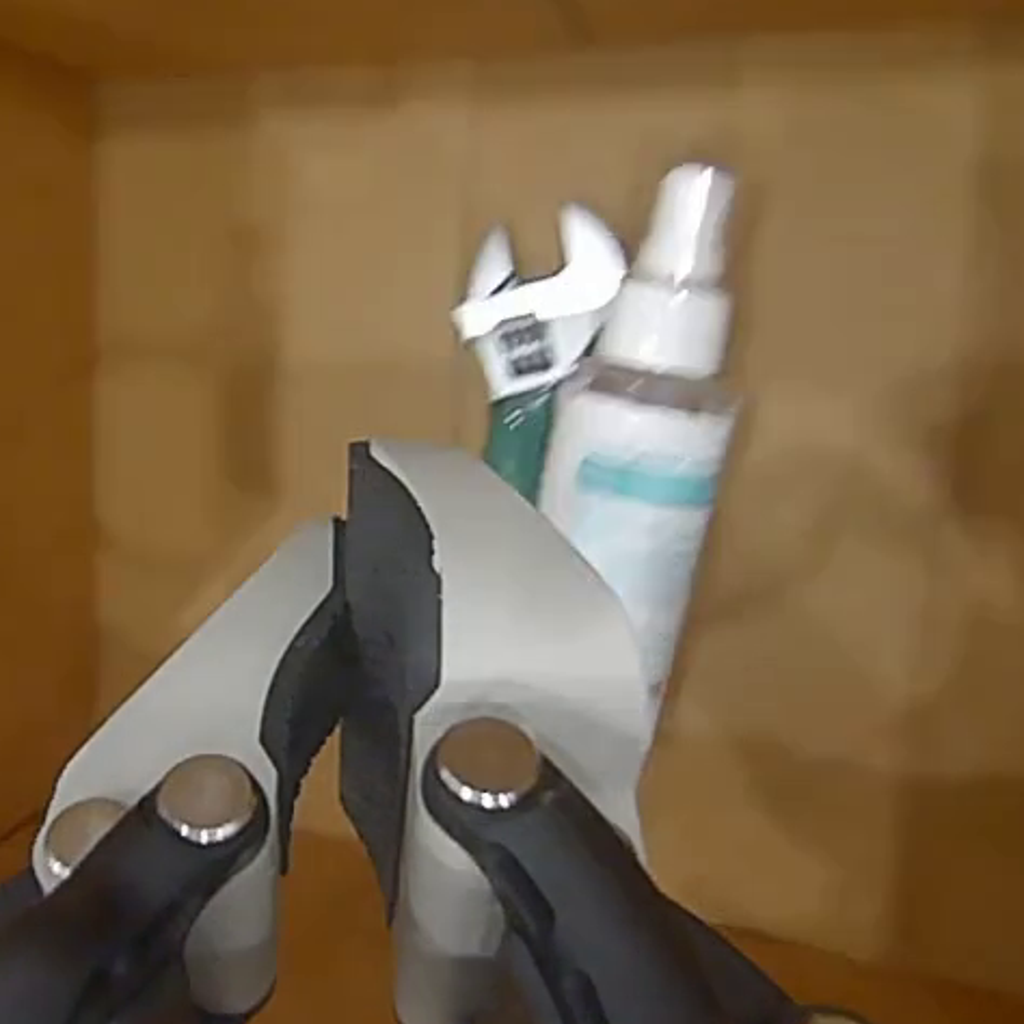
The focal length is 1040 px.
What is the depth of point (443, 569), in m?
0.10
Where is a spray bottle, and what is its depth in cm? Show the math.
Position in the image: (642, 433)
Edges: (559, 403), (726, 442)
Size in pixels = sqrt((726 - 559)^2 + (442 - 403)^2) = 171 px
Real size ≈ 3.7 cm
Depth = focal length * real size / size in pixels = 1040 * 3.7 / 171 = 22.5 cm
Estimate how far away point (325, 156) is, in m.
0.28
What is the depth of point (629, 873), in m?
0.08
